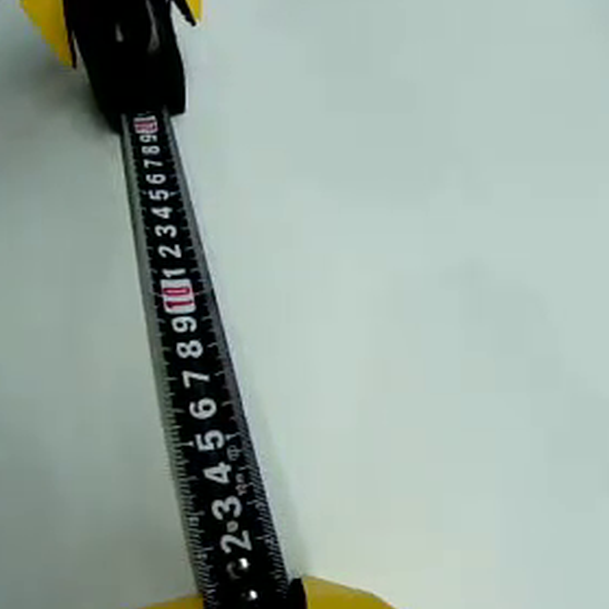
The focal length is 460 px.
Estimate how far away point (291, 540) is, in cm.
13.1
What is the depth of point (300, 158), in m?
0.181
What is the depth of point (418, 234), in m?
0.164
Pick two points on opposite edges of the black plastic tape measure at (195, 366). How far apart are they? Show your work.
True size ≈ 2.2 cm
Edge pixels: (161, 375), (231, 357)
Size in pixels = √((231 - 161)² + (375 - 357)²) = 72 px
